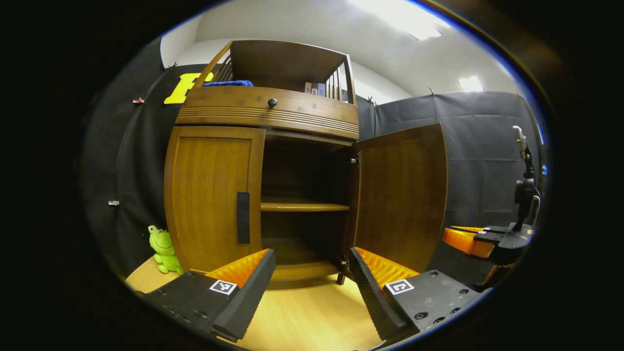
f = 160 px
| sensor-to-spot at (228,186) distance | 14 in |
| depth of the shoe cabinet at (267,111) | 15 in |
| camera depth of the spot at (409,132) | 12 in |
| z offset the spot at (301,177) from the spot at (225,201) | 18 in |
| depth at the spot at (205,87) | 13 in |
| camera range to the spot at (314,247) | 28 in |
